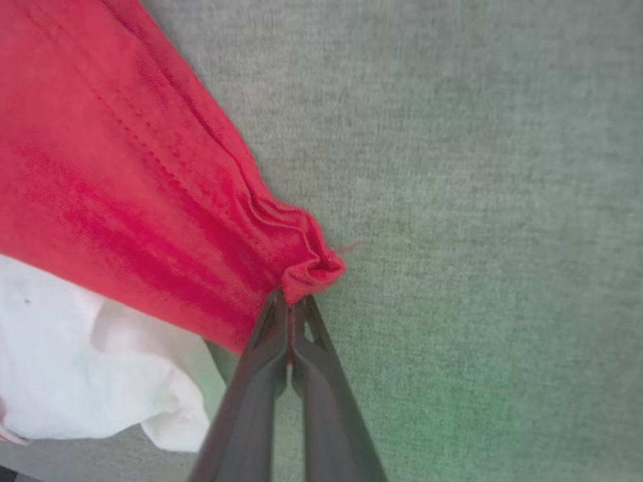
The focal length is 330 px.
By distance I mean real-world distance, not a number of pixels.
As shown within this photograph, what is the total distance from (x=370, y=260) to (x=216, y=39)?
8.4 cm

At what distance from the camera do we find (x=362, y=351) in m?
0.112

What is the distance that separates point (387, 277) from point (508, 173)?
4.4cm

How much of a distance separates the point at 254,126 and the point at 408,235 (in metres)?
0.058

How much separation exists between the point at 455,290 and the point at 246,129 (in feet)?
0.266

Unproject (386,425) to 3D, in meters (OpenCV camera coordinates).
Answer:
(0.022, 0.063, 0.117)

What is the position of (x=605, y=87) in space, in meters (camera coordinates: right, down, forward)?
(0.075, -0.041, 0.093)

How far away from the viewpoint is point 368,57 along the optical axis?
0.316 feet

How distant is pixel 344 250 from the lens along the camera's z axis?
0.105m

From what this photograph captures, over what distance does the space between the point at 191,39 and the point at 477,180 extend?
3.91 inches

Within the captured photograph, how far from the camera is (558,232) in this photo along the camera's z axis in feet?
0.329

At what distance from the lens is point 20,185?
0.107 meters

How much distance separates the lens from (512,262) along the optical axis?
0.101m

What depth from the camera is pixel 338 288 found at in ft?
0.357

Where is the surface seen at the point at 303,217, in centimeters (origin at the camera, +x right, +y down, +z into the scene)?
(-0.6, -0.7, 10.2)

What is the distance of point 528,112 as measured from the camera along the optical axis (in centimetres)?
9.5

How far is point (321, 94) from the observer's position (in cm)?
9.9
